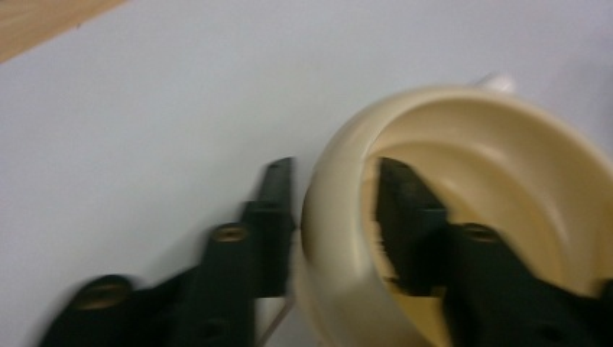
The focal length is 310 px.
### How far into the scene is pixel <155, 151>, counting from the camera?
191 mm

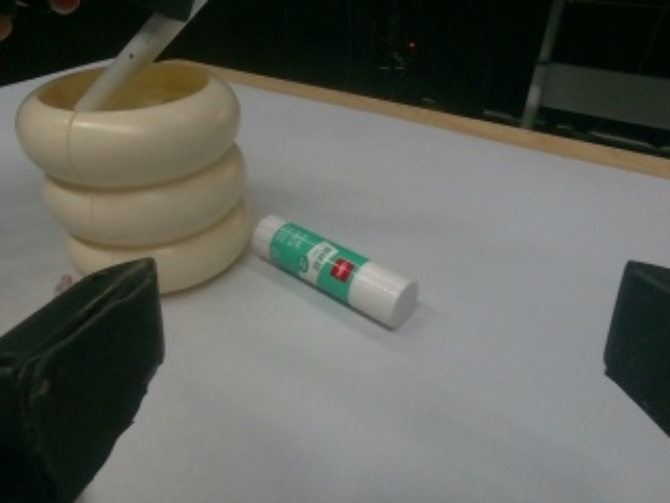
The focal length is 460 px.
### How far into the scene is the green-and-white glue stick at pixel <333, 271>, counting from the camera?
231 mm

